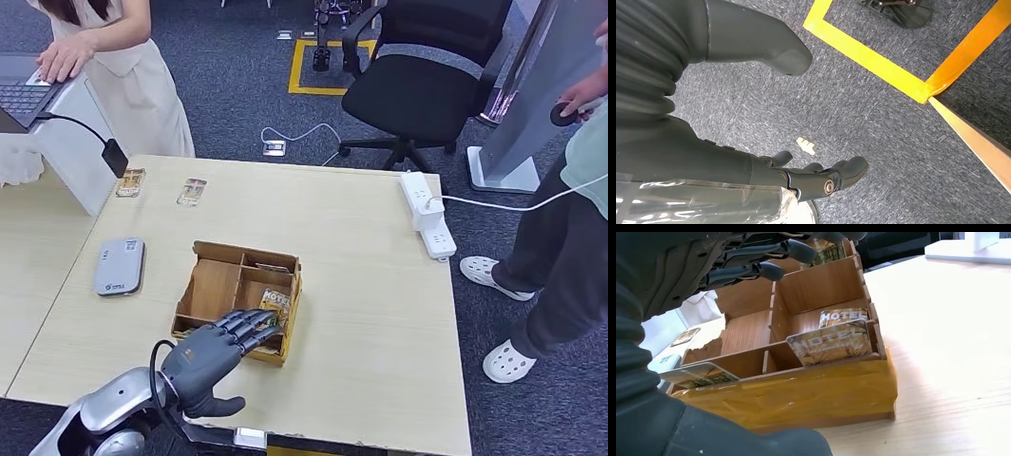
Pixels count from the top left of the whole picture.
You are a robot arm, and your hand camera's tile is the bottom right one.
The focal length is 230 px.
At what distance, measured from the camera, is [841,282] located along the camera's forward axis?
0.248 meters

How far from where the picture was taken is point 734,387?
0.180 meters

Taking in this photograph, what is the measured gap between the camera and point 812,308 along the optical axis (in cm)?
26.7

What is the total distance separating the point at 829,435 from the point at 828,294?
0.487 ft

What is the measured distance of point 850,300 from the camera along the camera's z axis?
10.15 inches

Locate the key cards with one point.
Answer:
(833, 339)

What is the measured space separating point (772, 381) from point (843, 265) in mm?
144

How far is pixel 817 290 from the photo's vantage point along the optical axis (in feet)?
0.837

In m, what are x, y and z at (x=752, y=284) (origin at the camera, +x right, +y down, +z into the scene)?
(-0.077, -0.075, 0.285)

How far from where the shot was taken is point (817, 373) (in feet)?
0.543

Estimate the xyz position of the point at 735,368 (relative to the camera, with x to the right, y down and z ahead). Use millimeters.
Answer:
(-71, 22, 204)

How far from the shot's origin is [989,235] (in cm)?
37.3

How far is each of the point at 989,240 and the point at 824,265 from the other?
32.6 cm

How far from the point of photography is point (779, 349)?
0.629 feet
